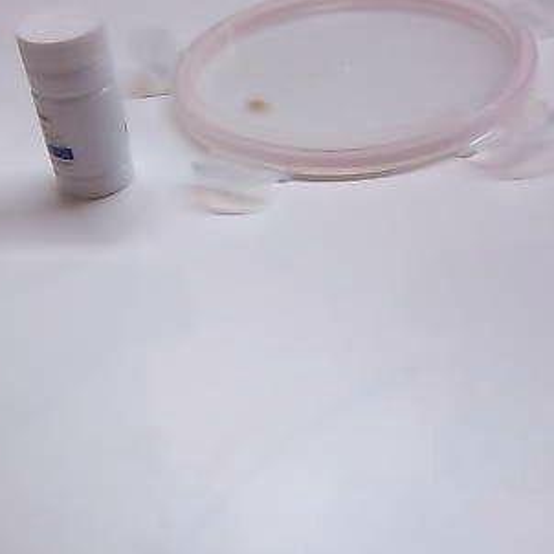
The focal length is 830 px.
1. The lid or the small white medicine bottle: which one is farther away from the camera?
the lid
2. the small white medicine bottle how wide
about 3.2 centimetres
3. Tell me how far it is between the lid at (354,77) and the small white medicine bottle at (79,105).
about 13.3 centimetres
